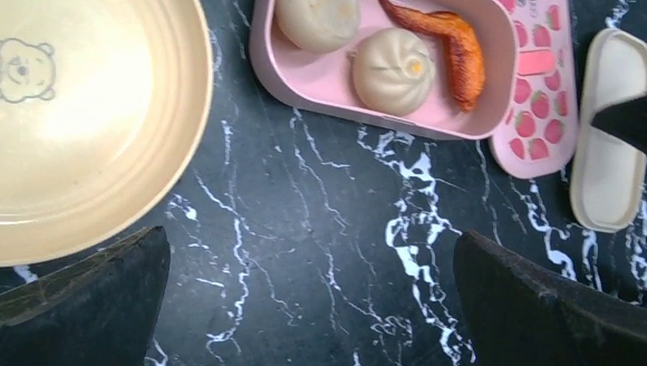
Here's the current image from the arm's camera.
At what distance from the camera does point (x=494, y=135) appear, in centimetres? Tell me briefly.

Approximately 38.3 cm.

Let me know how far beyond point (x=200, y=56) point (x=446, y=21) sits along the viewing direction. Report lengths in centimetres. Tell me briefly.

Around 8.2 cm, I think.

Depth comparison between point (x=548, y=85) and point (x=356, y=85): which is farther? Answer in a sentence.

Point (x=548, y=85) is further away.

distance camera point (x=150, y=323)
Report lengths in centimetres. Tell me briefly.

Somewhere near 13.3 cm.

